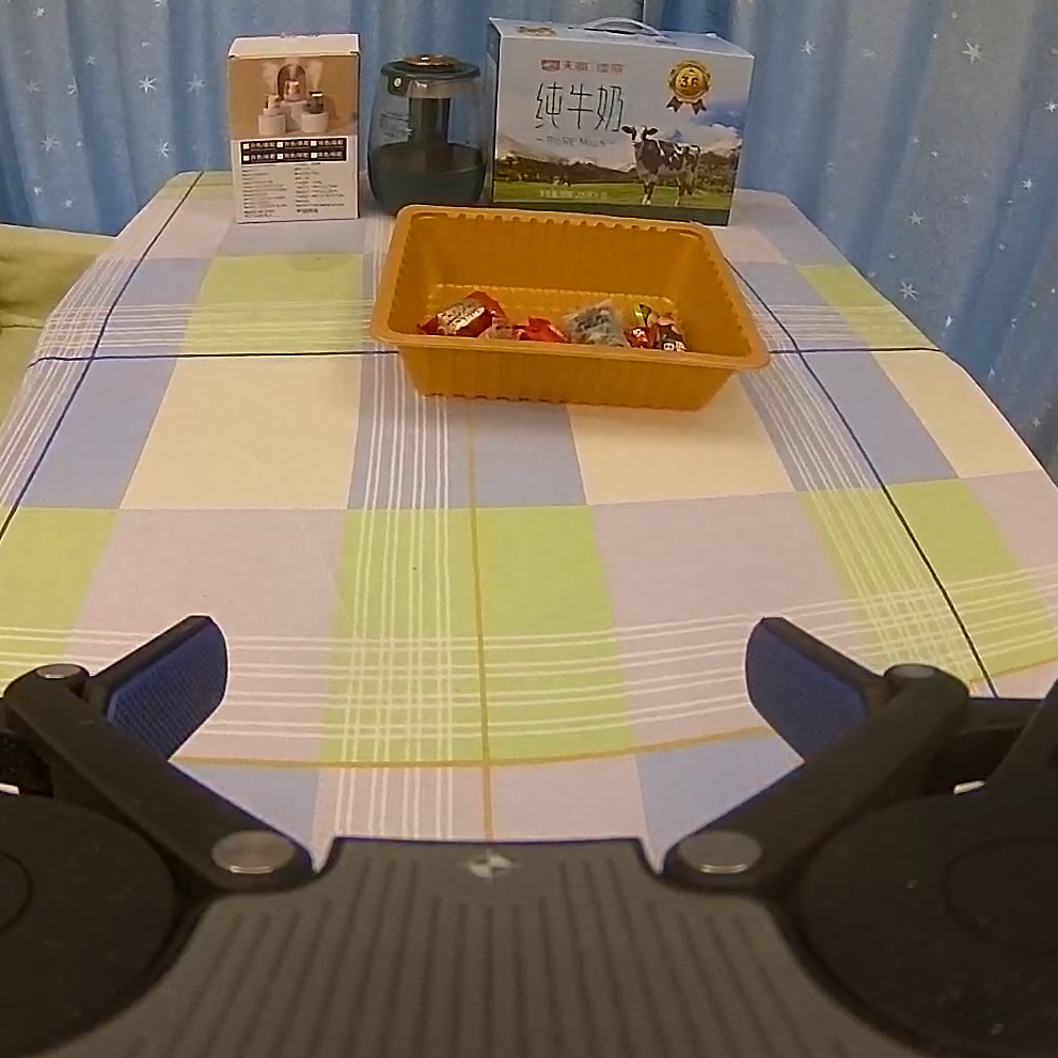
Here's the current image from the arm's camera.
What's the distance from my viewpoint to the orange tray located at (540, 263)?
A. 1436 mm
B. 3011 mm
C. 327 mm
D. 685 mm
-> D.
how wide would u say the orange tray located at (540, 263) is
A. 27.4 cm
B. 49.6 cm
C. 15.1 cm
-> A.
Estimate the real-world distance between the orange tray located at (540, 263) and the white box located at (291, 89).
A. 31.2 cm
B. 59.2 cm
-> A.
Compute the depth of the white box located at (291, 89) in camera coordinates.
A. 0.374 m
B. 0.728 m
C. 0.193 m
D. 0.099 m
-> B.
